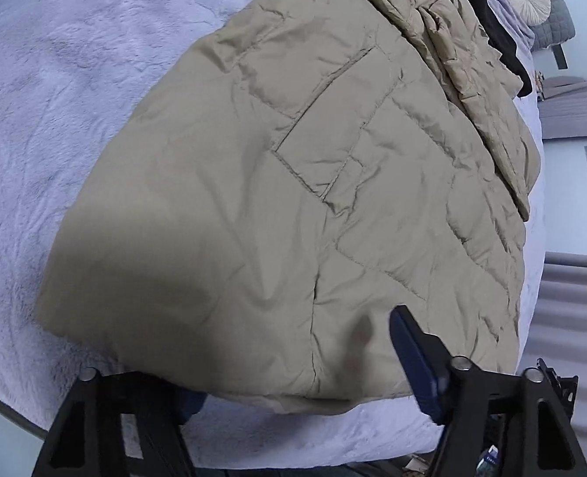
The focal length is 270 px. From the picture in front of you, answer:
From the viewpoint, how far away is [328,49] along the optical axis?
14.8 cm

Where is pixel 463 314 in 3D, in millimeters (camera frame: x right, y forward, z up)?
(154, 206, -70)

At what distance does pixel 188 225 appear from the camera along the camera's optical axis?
0.291ft

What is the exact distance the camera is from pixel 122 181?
0.080 metres

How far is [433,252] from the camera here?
185 millimetres

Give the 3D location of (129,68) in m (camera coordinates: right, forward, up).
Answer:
(-0.091, 0.106, 0.092)

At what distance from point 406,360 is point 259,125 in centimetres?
11.9

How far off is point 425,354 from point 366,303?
0.063 meters

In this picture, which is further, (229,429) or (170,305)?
(229,429)

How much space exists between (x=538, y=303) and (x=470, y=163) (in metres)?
1.230

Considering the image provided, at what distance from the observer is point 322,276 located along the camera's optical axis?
0.426ft

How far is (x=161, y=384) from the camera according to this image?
69mm

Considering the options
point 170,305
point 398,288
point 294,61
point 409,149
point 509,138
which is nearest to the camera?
point 170,305

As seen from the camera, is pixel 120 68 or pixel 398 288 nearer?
pixel 120 68

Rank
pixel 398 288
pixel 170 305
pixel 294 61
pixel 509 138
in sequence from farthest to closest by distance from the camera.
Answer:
pixel 509 138
pixel 398 288
pixel 294 61
pixel 170 305

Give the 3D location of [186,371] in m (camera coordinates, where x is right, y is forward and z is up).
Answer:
(-0.037, 0.079, -0.044)

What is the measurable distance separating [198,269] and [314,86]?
122 millimetres

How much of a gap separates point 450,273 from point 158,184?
219 millimetres

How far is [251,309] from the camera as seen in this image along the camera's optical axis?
10.0 cm

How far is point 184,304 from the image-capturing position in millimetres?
83

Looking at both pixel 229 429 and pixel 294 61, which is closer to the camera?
pixel 229 429

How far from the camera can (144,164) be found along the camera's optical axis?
83 millimetres

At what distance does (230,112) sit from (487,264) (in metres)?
0.322
